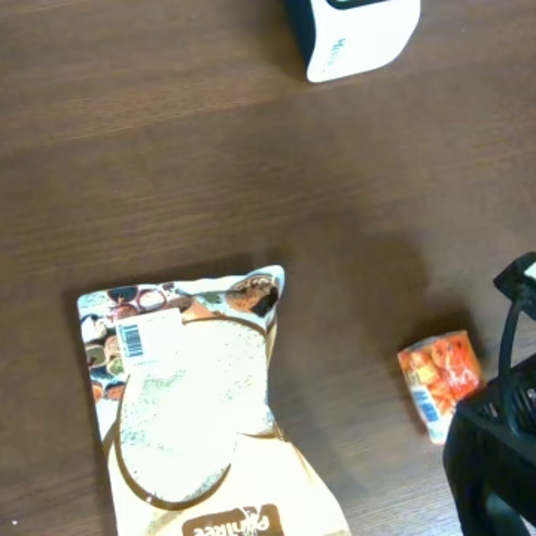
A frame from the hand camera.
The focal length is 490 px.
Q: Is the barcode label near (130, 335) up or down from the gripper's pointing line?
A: Down
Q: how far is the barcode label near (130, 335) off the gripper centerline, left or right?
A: Left 5.9 centimetres
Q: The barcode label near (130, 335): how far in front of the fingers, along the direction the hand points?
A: Around 22.8 centimetres
